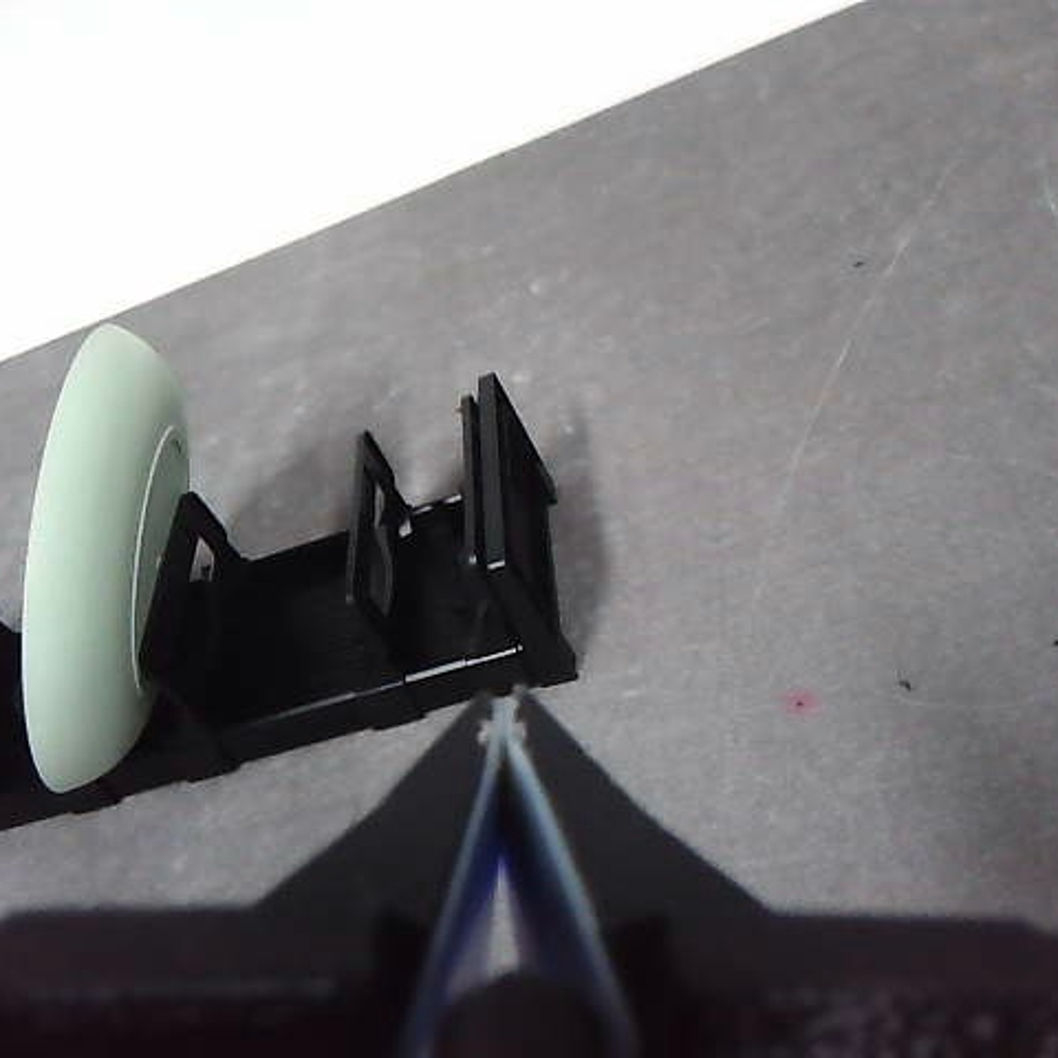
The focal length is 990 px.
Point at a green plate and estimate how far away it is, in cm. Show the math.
Location: (104, 552)
Endpoints: (61, 791), (137, 336)
Apparent size = sqrt((137 - 61)**2 + (791 - 336)**2) = 461 px
Real size ~ 18.2 cm
Distance from the camera = focal length * real size / apparent size = 990 * 18.2 / 461 = 39.1 cm
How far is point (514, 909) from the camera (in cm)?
11.5
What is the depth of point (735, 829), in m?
0.348
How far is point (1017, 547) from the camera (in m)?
0.376
